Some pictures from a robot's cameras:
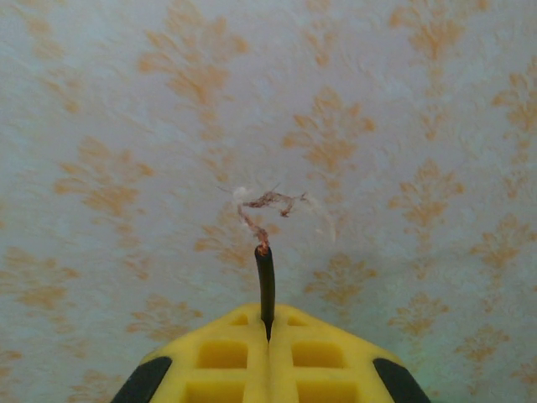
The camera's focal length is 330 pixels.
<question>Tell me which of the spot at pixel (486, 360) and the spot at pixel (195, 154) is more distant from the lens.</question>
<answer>the spot at pixel (486, 360)</answer>
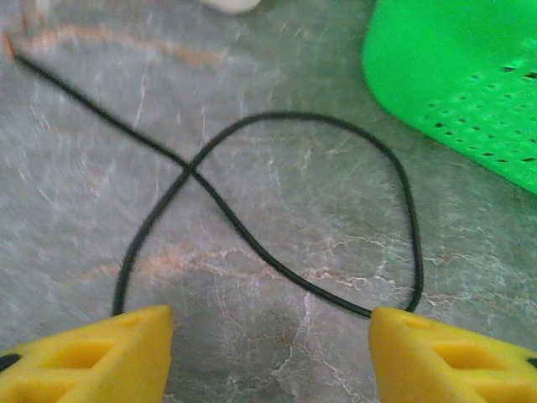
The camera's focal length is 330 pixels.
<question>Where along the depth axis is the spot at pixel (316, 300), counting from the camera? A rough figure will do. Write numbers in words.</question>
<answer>one hundred forty millimetres</answer>
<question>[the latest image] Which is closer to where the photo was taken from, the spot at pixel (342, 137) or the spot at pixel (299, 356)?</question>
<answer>the spot at pixel (299, 356)</answer>
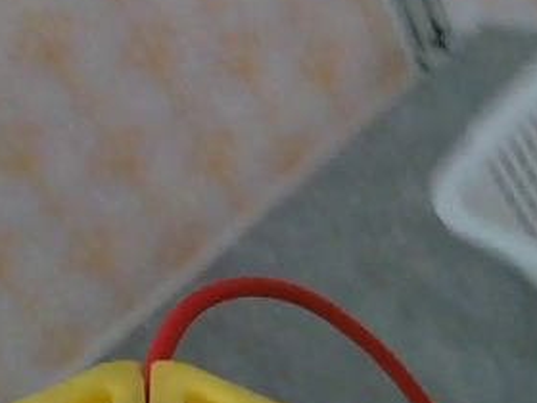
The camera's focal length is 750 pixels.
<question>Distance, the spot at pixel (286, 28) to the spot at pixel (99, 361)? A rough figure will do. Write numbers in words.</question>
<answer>three hundred forty-three millimetres</answer>
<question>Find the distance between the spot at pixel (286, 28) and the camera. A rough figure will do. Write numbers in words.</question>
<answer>seven hundred two millimetres</answer>
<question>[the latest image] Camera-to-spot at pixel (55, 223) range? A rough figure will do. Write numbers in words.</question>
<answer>six hundred thirty-six millimetres</answer>
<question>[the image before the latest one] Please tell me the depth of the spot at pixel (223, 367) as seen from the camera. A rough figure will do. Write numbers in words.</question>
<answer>one hundred twenty-four millimetres</answer>
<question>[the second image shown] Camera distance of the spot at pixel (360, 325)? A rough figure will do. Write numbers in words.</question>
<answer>one hundred forty-one millimetres</answer>
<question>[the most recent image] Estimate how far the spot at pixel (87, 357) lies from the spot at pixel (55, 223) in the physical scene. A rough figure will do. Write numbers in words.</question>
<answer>one hundred sixteen millimetres</answer>
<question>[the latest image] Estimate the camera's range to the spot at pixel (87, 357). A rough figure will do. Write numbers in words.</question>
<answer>six hundred twenty-three millimetres</answer>
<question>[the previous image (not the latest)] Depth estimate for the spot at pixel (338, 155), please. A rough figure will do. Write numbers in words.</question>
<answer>one hundred sixty-two millimetres</answer>
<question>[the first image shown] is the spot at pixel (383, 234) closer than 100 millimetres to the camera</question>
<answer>no</answer>
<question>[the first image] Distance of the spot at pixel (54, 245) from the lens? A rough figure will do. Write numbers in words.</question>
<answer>two hundred fifteen millimetres</answer>
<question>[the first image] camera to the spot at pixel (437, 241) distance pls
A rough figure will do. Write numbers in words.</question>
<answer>two hundred sixty-two millimetres</answer>
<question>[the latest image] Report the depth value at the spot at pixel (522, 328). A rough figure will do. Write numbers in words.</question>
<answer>four hundred eighty-two millimetres</answer>
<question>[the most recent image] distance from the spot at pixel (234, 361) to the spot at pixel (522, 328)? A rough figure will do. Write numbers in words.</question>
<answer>one hundred ninety-one millimetres</answer>
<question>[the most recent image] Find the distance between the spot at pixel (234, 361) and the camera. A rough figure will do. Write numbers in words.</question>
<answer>five hundred fifty-one millimetres</answer>
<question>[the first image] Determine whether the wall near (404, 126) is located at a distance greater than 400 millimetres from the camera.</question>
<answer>no</answer>
